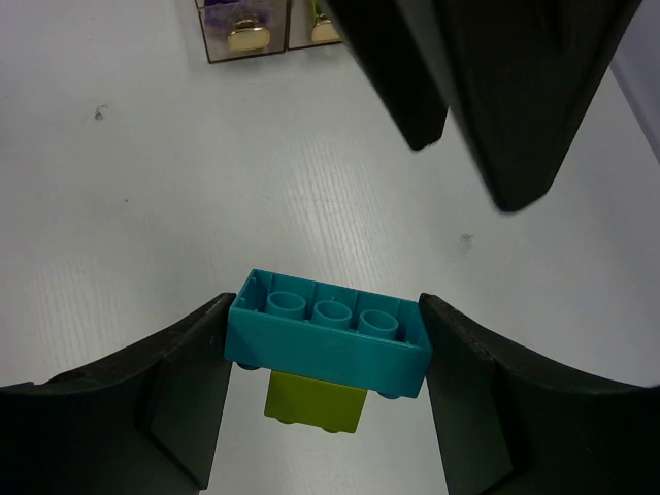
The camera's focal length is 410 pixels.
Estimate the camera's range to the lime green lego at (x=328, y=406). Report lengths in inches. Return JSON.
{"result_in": 5.2}
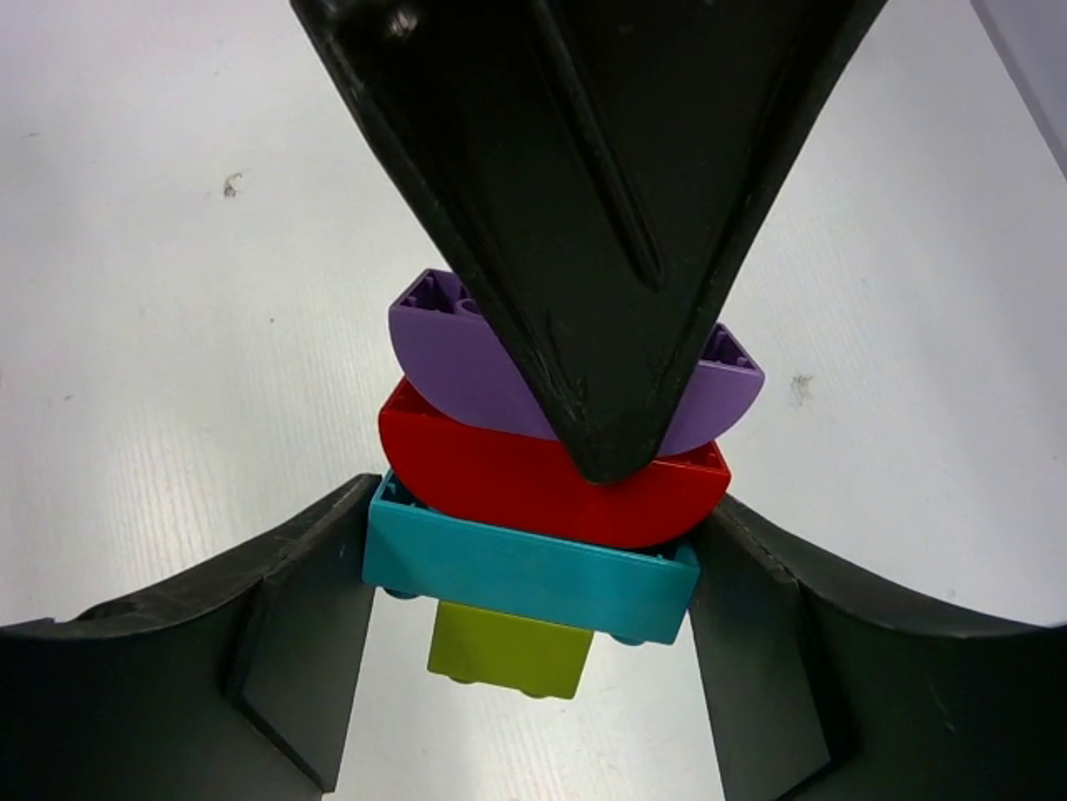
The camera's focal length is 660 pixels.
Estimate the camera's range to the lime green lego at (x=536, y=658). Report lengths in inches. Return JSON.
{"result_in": 5.1}
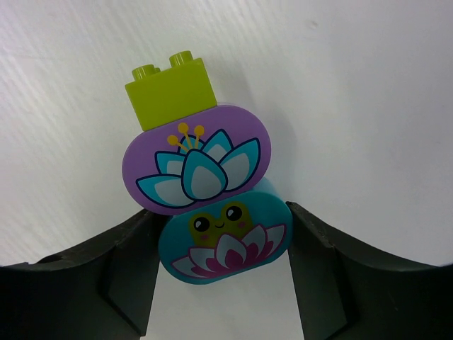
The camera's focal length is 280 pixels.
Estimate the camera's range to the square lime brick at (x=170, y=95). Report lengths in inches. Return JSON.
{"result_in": 4.1}
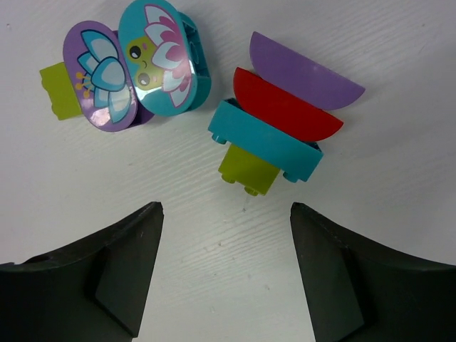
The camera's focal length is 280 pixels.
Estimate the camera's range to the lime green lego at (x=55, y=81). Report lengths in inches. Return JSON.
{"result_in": 6.6}
